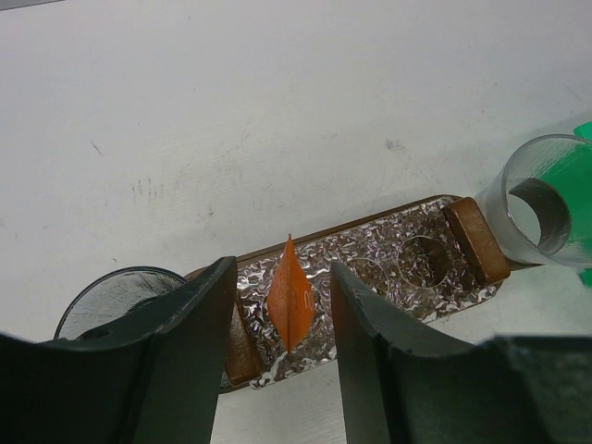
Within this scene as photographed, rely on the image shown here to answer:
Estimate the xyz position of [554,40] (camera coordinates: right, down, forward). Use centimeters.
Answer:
(29.7, -21.2, 41.0)

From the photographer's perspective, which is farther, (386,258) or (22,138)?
(22,138)

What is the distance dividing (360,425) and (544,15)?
525 millimetres

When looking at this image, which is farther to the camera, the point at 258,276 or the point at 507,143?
the point at 507,143

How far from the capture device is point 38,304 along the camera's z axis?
31.7 cm

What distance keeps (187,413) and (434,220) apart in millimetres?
206

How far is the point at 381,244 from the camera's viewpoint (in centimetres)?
24.4

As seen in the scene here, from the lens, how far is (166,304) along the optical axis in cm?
9.5

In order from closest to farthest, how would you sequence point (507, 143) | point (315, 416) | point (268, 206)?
point (315, 416) < point (268, 206) < point (507, 143)

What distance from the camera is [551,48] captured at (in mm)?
407

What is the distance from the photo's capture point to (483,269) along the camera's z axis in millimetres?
230

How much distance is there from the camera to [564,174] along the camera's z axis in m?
0.24

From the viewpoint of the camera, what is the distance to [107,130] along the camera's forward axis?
36.2 centimetres

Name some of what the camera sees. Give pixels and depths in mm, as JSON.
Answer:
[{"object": "tray", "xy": [417, 250], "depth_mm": 244}, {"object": "orange toothpaste tube", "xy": [290, 303], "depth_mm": 142}]

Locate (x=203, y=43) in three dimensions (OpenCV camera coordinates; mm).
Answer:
(-99, -198, 392)

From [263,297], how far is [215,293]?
0.12m

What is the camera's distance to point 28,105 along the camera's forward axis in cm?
36.6

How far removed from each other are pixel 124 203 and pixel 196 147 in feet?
0.29
